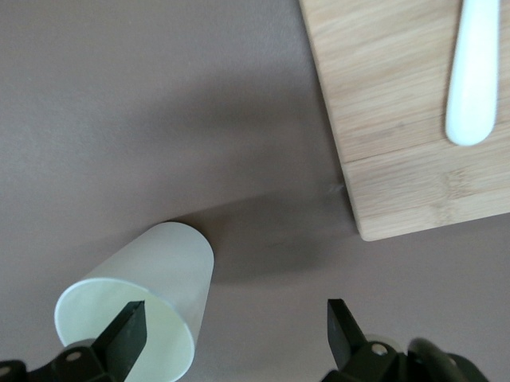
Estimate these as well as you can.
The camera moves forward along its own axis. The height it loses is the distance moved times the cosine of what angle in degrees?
22°
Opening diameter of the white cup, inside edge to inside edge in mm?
68 millimeters
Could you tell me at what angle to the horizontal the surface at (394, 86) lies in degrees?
1°
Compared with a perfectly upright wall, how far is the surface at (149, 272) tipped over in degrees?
8°
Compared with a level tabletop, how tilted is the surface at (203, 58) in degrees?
0°
